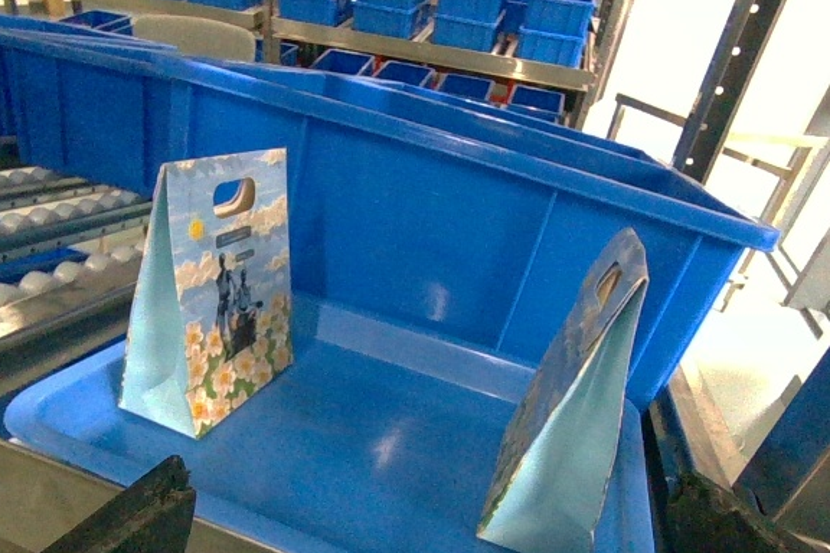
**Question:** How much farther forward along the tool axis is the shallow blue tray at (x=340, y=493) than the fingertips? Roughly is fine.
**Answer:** About 162 millimetres.

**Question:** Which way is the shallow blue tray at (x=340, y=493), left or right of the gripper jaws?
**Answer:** Left.

